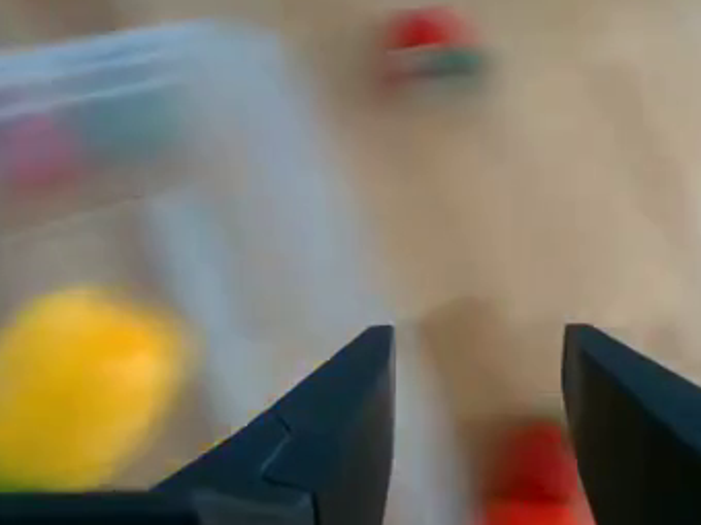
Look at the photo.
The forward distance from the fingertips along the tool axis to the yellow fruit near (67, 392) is 0.051 meters.
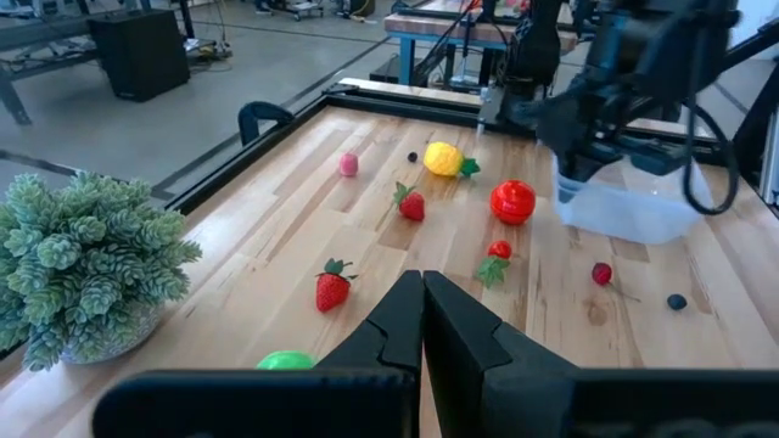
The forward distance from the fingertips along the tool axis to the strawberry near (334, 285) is 0.229 meters.
